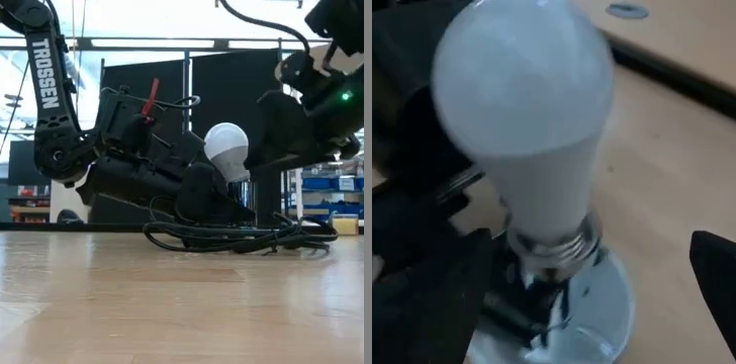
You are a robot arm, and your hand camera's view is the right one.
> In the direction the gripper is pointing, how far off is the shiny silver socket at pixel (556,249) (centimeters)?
The shiny silver socket at pixel (556,249): 2.8 cm.
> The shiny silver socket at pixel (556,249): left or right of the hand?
That's left.
